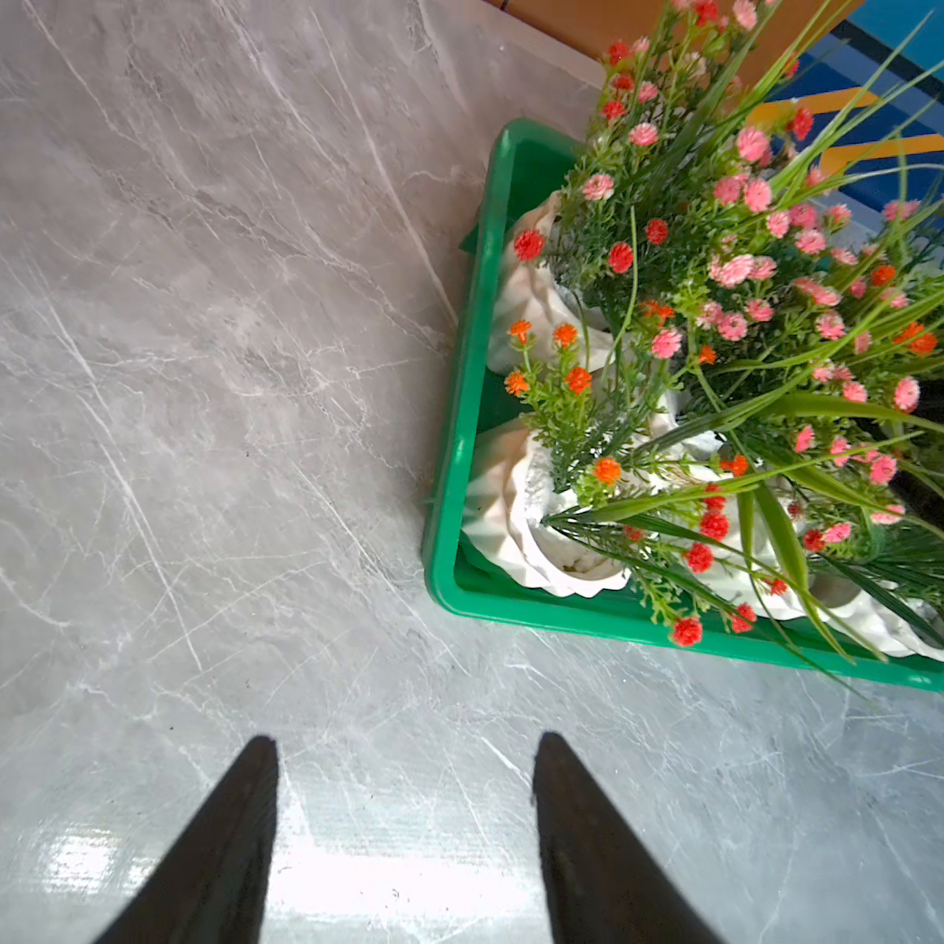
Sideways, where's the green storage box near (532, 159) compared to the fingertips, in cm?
Best guess: 7 centimeters to the right.
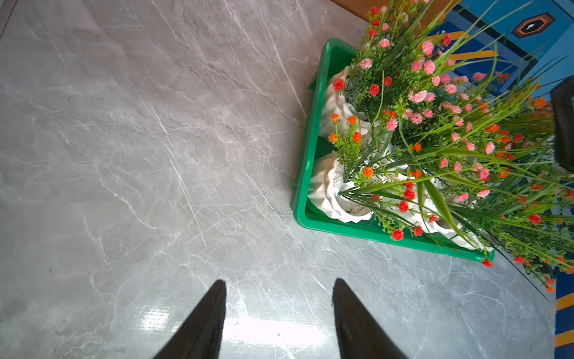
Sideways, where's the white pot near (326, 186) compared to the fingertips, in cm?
Best guess: 5 centimeters to the right.
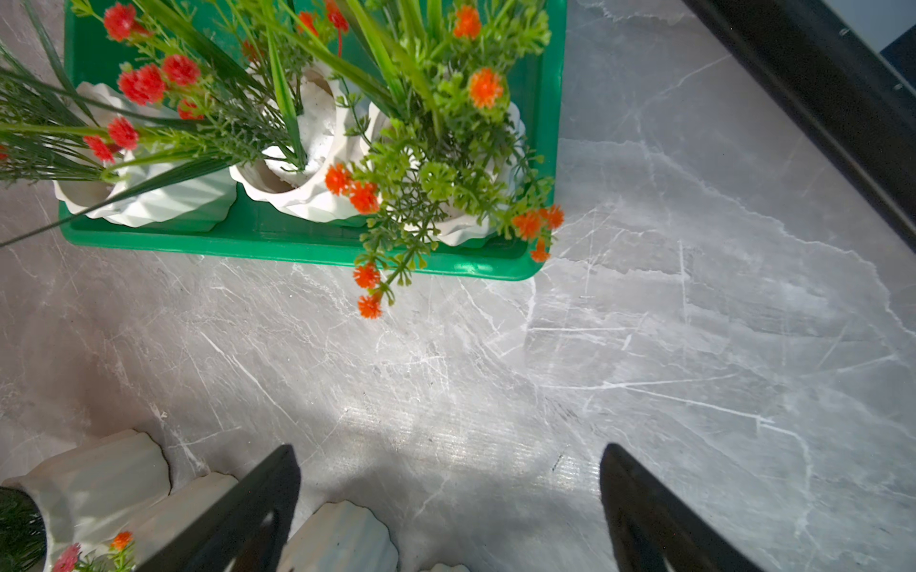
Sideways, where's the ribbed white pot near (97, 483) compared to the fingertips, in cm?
Best guess: 29 centimeters to the left.
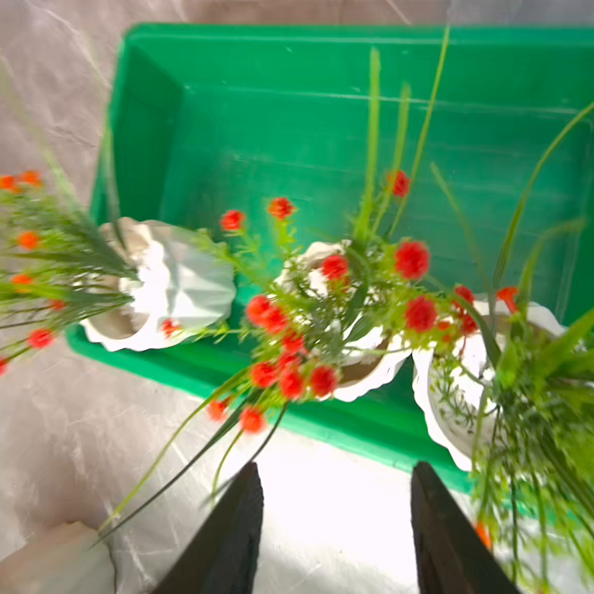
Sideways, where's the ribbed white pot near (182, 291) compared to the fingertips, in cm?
Best guess: 11 centimeters to the left.
